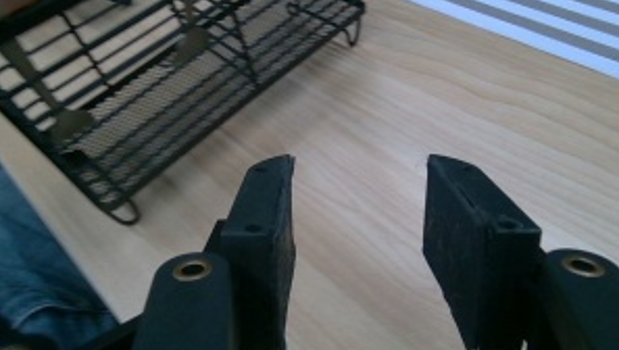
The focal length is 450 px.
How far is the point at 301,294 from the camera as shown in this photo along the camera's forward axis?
0.714 feet

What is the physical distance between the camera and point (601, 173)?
0.750 ft

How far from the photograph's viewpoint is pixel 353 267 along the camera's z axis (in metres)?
0.22

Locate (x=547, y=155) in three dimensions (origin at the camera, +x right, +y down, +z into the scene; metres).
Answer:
(0.129, -0.011, 0.240)

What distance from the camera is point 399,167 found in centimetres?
25.1

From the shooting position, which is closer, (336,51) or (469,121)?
(469,121)

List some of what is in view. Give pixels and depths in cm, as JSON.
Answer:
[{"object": "basket", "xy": [184, 44], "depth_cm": 25.5}]

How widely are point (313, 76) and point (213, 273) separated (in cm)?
25.0

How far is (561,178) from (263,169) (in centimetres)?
19.6

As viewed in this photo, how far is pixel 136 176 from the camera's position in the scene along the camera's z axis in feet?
0.88

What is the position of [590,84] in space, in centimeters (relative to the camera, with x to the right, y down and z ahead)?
(16.8, -5.4, 26.3)

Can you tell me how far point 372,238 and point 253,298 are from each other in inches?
6.30

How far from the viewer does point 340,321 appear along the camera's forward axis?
0.680 ft

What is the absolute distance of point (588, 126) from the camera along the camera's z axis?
246mm

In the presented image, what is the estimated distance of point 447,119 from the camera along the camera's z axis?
26.5 centimetres

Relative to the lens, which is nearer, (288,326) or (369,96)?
(288,326)

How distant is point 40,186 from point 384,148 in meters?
0.21

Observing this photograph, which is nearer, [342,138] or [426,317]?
[426,317]
